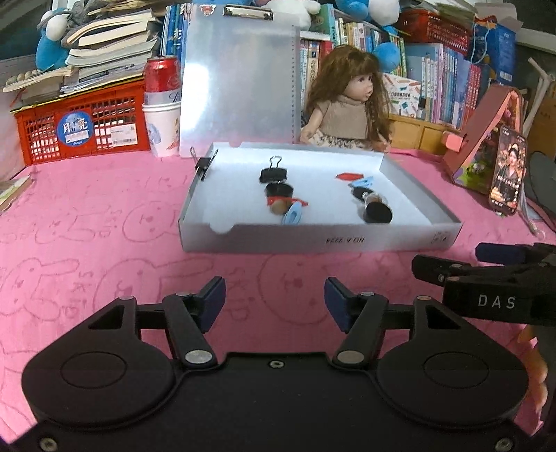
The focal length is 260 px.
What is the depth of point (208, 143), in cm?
43.4
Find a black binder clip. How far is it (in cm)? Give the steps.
Position in the image: (269, 175)
Edge pixels: (261, 170), (284, 168)
Size in the image = √((284 − 261)² + (170 − 168)²) = 23 px
Actual size ≈ 3.2 cm
Distance = focal length × actual size / size in the image = 260 × 3.2 / 23 = 36.2 cm
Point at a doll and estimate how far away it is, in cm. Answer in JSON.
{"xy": [346, 110], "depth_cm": 45.2}
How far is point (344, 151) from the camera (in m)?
0.425
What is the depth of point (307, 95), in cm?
47.0
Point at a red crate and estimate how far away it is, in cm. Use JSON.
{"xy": [114, 105], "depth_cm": 40.7}
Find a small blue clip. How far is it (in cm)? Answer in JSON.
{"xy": [292, 215], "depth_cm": 27.4}
